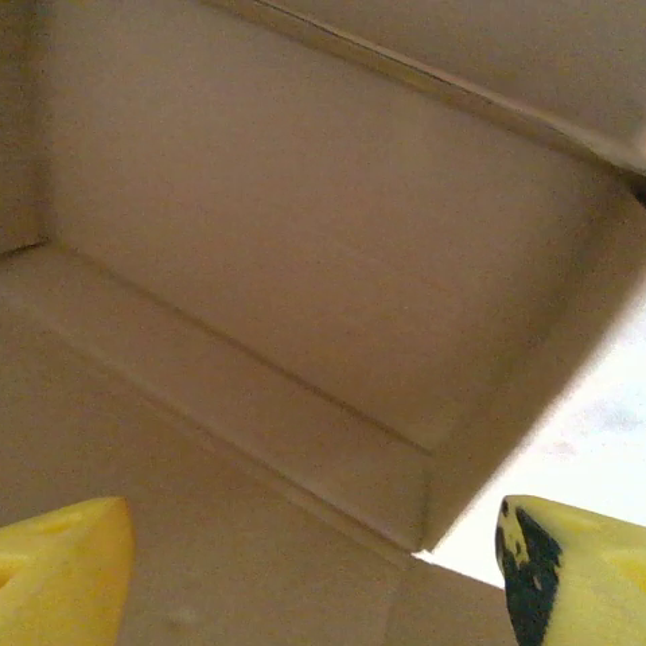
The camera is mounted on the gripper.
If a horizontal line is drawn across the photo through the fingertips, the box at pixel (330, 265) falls above it.
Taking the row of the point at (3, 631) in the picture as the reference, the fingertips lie above it.
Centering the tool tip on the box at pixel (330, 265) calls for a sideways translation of 1.0 cm to the right.
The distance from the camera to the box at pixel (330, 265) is 24.7 cm.
